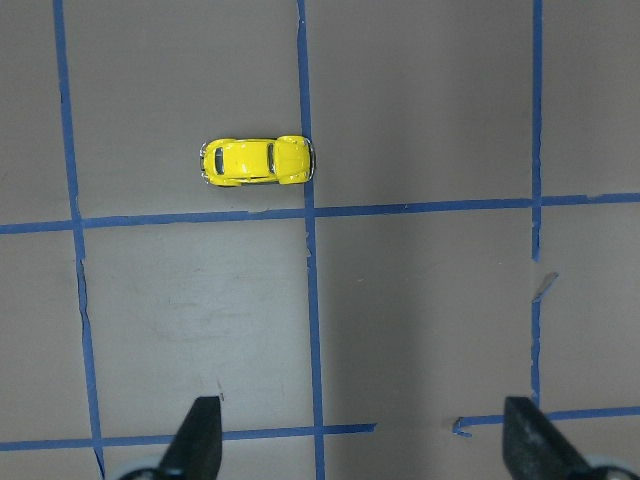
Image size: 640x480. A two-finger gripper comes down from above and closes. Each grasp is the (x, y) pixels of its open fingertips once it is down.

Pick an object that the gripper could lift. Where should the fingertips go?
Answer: [[255, 131], [259, 193]]

